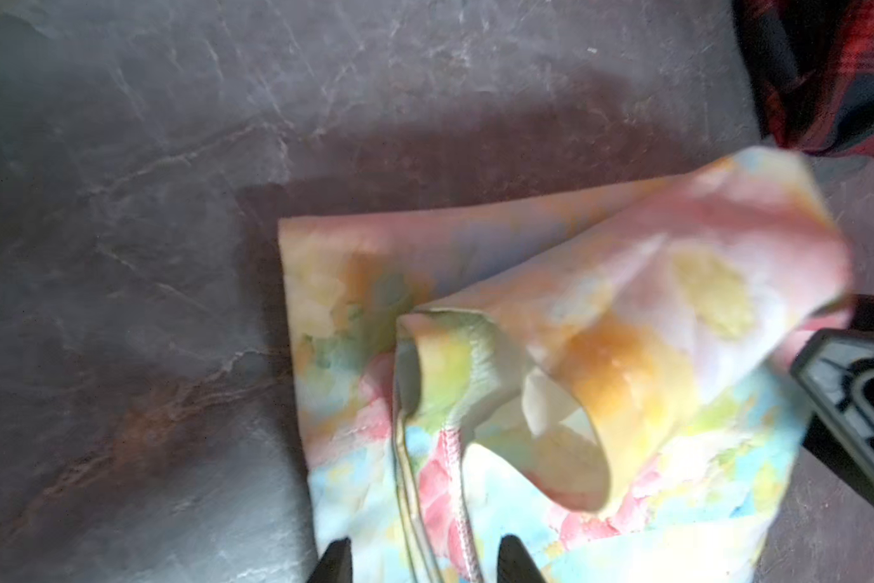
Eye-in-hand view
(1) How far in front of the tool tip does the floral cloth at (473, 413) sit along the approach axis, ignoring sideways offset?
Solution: The fingertips would come level with the floral cloth after a forward move of 40 mm.
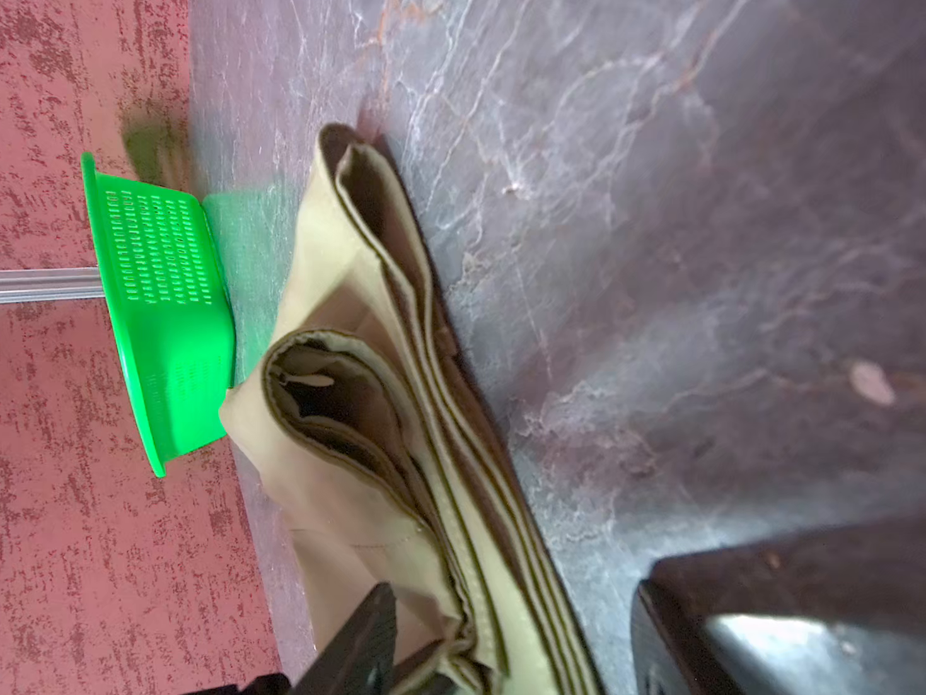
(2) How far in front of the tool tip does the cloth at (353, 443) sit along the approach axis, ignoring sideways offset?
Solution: The fingertips would come level with the cloth after a forward move of 59 mm.
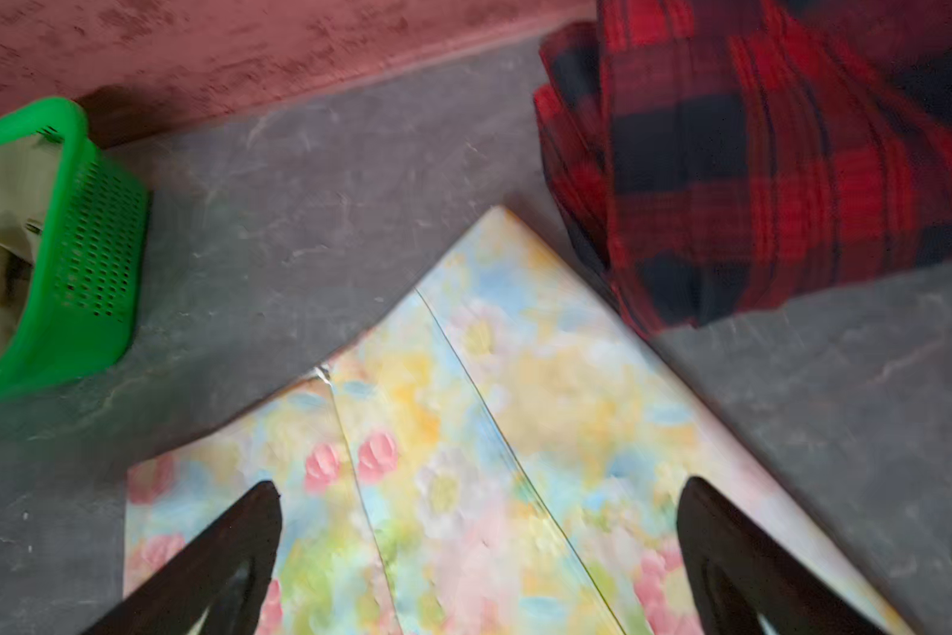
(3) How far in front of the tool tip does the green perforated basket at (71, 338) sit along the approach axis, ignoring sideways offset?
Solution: The fingertips would come level with the green perforated basket after a forward move of 219 mm.
